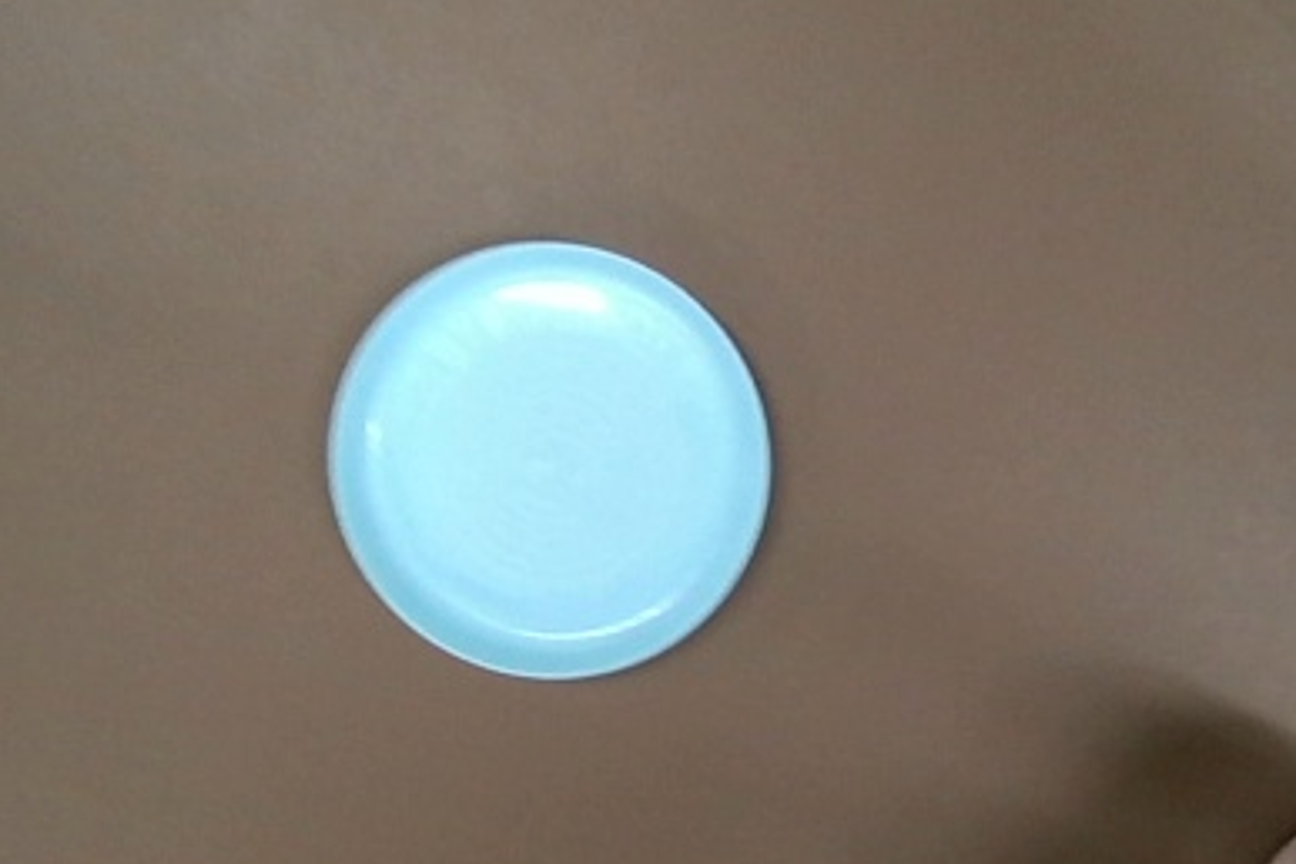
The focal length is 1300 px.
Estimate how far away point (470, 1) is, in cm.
54.5
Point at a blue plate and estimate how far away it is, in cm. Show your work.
Location: (550, 463)
Endpoints: (326, 460), (771, 460)
Apparent span = 771 - 326 = 445 px
True span: about 19.0 cm
Depth = focal length * true span / apparent span = 1300 * 19.0 / 445 = 55.5 cm
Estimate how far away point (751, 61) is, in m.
0.549
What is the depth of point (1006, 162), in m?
0.557
